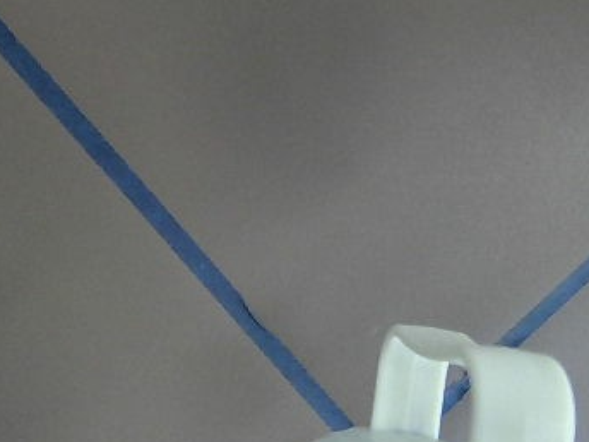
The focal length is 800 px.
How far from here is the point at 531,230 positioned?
0.41 meters

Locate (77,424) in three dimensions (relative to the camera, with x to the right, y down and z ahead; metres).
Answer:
(-0.100, 0.094, 0.357)

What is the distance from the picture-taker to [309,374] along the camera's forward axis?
38.5 centimetres

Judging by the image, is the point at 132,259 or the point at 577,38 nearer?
the point at 132,259

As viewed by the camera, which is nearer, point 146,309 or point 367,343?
point 146,309

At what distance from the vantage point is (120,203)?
354 mm

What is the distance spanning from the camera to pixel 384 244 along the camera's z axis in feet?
1.28

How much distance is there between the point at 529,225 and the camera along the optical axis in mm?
408

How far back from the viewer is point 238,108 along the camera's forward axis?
364 millimetres

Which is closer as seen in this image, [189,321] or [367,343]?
[189,321]

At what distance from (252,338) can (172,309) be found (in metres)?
0.04

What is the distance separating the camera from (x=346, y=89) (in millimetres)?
377

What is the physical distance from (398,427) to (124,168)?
0.18 m

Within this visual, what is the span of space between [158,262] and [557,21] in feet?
0.73

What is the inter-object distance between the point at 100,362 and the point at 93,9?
15.7 cm

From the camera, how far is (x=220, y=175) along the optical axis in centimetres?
36.5

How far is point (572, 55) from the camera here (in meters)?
0.41

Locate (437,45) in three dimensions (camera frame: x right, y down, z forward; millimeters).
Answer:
(66, -81, 387)

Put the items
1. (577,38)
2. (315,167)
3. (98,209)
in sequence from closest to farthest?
1. (98,209)
2. (315,167)
3. (577,38)

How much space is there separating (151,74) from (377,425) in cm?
19.5

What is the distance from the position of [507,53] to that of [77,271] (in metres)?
0.23

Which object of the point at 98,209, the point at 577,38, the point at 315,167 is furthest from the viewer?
the point at 577,38

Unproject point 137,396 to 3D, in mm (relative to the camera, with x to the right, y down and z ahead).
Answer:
(-73, 82, 363)
